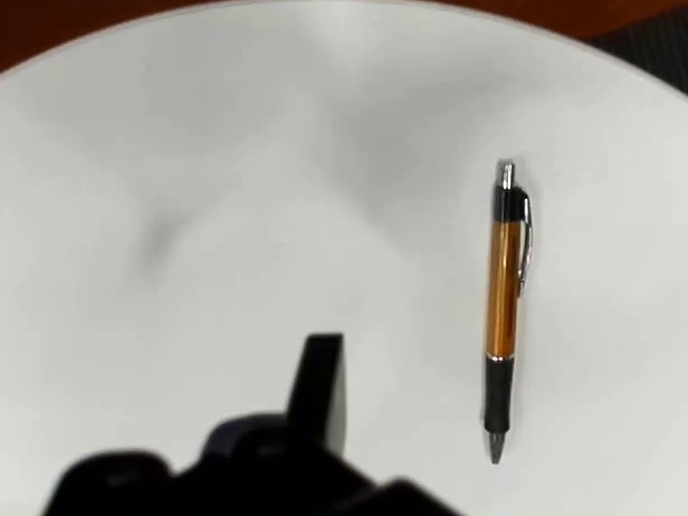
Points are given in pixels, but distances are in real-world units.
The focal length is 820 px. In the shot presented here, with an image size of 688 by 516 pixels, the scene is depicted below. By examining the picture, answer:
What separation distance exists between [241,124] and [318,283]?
0.08 meters

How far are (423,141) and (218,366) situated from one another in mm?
138

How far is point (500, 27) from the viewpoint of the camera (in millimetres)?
351

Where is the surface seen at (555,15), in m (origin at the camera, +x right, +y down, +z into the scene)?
(0.274, -0.314, 1.045)

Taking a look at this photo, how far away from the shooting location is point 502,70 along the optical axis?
1.167 feet

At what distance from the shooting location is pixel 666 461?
15.53 inches

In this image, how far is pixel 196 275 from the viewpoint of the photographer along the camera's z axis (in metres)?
0.37

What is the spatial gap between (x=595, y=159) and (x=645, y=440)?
0.466ft

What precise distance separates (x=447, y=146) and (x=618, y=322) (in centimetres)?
11.8

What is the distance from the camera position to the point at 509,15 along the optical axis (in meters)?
1.05

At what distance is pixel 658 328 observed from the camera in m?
0.38

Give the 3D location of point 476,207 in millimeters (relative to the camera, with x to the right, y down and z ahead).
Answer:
(61, -23, 371)

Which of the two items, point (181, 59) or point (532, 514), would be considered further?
point (532, 514)

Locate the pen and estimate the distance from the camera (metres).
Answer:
(504, 296), 0.374 metres

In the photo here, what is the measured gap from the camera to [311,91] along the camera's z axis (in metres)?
0.36

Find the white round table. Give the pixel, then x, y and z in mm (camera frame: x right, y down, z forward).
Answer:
(57, 371), at (-129, 52, 383)

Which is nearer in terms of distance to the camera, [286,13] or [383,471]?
[286,13]

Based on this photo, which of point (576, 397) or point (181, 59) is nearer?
point (181, 59)

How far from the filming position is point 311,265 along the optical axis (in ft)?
1.21
